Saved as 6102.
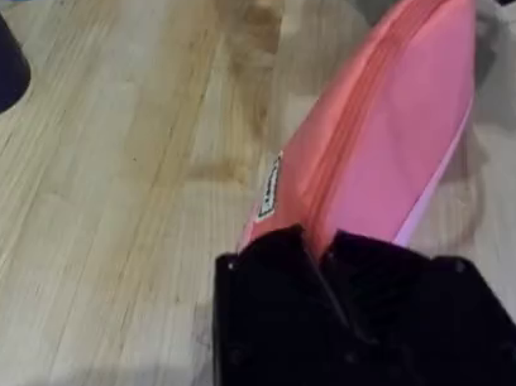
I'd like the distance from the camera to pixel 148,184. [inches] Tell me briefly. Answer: Maybe 11.5 inches.
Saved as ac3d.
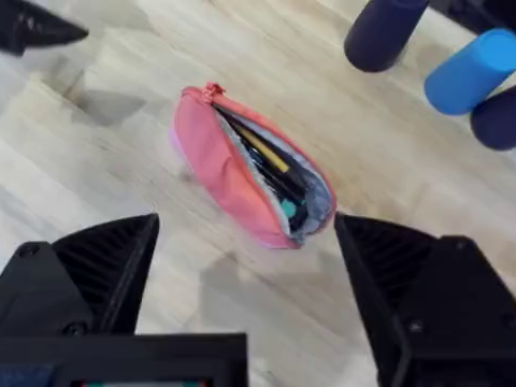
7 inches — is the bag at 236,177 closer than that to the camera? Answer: Nope.
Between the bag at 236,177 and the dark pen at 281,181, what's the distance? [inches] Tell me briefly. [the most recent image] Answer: 2.5 inches or so.
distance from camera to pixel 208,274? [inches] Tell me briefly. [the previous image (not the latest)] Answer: Pixel 208,274 sits about 10.6 inches away.
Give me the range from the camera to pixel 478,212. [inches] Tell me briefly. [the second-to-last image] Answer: It's about 12.1 inches away.
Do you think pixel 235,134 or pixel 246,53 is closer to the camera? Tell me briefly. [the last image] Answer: Pixel 235,134 is the nearer one.
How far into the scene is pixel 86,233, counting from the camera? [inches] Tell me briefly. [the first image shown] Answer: Looks like 10.7 inches.
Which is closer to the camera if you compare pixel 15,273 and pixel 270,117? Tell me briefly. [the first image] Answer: pixel 15,273
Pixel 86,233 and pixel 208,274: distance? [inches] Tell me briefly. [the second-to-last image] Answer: Around 3.1 inches, point to point.
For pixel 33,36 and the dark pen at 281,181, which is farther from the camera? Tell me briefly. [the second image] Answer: The dark pen at 281,181 is farther.
